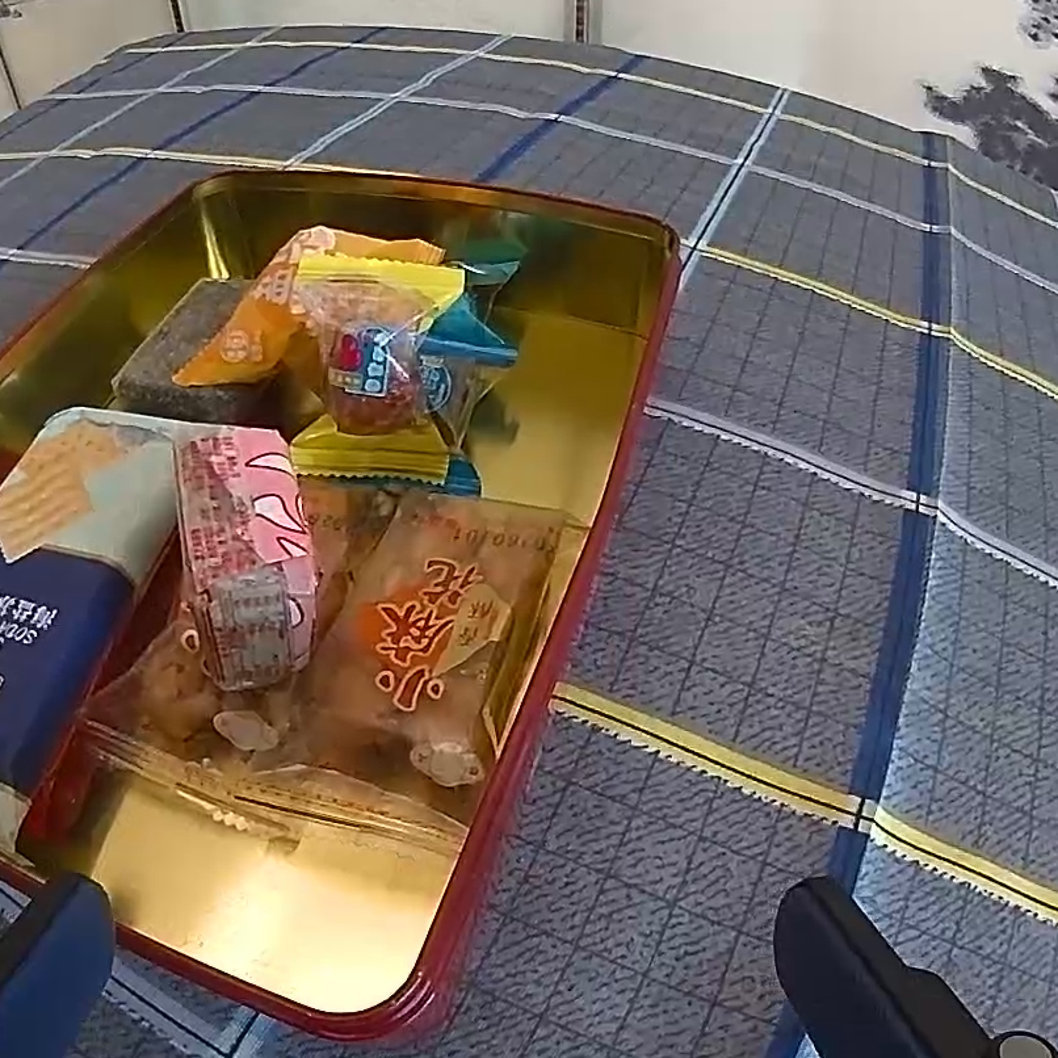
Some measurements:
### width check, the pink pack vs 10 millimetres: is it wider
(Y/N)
Y

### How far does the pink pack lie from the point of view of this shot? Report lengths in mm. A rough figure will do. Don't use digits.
one hundred forty-eight millimetres

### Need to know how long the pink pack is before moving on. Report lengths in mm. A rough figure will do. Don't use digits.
fifty-seven millimetres

